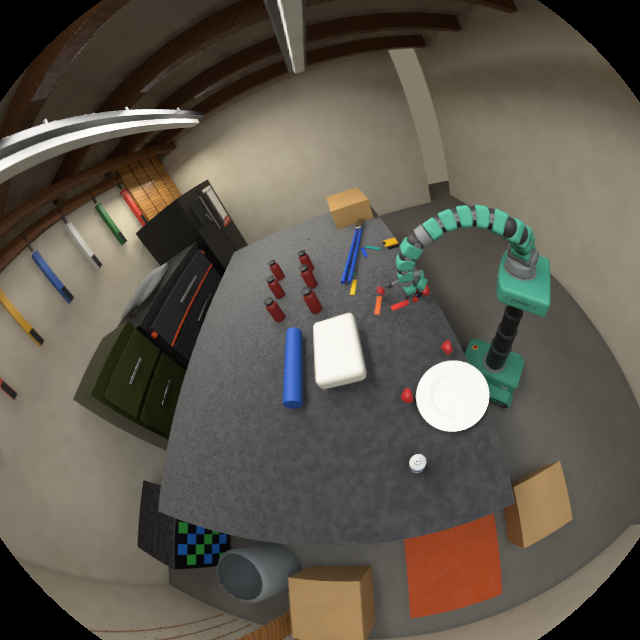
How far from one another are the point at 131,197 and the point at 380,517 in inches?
163.78

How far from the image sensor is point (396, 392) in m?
0.999

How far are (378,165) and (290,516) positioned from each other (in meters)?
4.508

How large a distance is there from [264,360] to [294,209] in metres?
3.336

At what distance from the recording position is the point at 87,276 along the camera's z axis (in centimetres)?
158.6

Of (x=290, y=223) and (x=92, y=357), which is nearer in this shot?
(x=92, y=357)

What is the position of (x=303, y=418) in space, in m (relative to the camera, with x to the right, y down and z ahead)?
(-0.082, 0.487, 1.083)

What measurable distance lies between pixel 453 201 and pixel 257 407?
4.634 metres

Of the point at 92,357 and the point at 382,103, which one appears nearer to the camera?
the point at 92,357

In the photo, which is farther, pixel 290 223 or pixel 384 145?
pixel 290 223

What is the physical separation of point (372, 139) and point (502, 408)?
13.371 feet

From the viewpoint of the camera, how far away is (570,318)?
1.401 meters

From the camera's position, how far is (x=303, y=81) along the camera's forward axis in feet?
7.318

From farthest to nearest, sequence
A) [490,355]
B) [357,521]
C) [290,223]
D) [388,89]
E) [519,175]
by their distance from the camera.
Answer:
[290,223]
[388,89]
[519,175]
[490,355]
[357,521]

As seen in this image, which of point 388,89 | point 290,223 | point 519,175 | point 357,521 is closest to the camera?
point 357,521

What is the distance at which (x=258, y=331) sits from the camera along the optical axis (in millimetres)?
1661

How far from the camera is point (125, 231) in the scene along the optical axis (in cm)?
217.7

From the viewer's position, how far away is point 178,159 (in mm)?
2899

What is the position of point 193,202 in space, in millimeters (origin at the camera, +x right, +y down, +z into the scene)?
(-1568, -1456, 2343)

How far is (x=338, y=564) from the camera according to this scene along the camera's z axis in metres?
1.013

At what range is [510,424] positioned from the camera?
4.040 feet

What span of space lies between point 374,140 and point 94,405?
4.867 metres

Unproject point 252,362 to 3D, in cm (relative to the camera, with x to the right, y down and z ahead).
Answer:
(-44.3, 27.9, 147.2)
